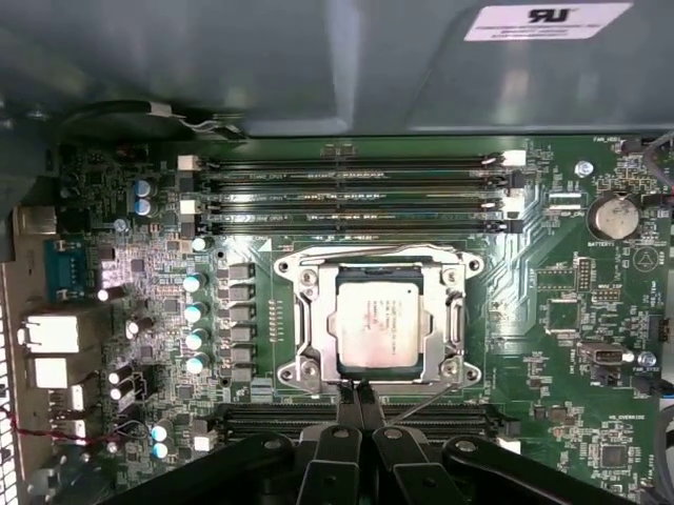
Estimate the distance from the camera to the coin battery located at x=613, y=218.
I'd estimate 19.6 centimetres.
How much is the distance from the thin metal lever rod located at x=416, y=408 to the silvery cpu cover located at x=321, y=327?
I'd say 6.1 centimetres.
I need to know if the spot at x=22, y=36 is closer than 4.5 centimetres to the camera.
No
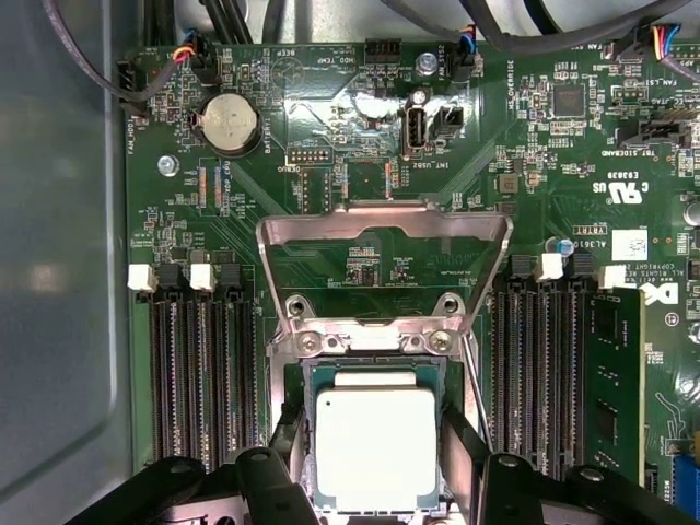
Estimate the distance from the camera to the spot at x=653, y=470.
I'd estimate 15.0 centimetres.
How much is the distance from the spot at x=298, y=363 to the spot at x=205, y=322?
I'd say 3.7 centimetres.
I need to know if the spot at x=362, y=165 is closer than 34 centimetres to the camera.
Yes
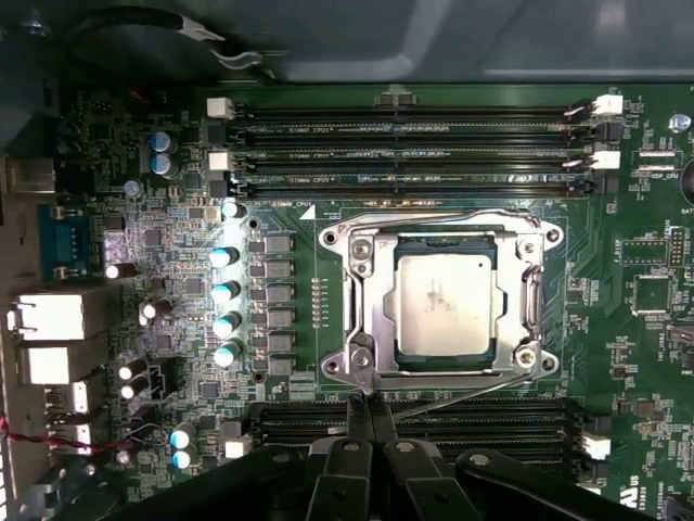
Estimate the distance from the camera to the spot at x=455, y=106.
I'd estimate 17.5 centimetres.
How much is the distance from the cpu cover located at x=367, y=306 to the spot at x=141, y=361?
I'd say 9.9 centimetres.
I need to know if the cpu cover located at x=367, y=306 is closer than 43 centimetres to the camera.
Yes
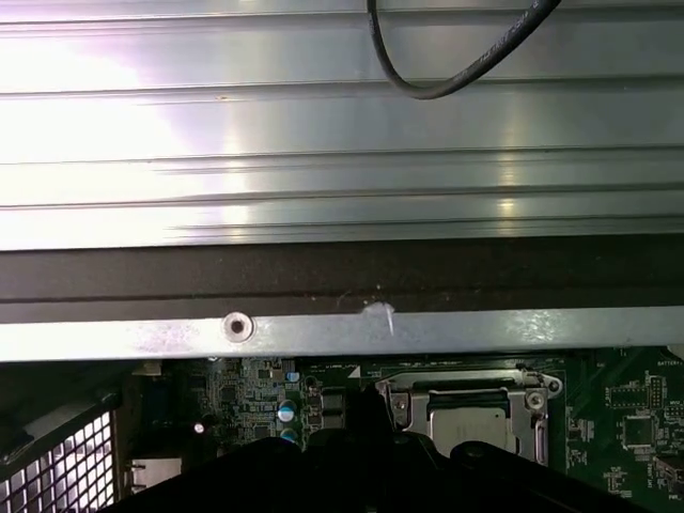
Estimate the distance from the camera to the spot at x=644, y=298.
I'd estimate 6.9 centimetres.
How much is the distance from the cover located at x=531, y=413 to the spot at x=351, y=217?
I'd say 14.3 centimetres.
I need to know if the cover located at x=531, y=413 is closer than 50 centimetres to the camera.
Yes
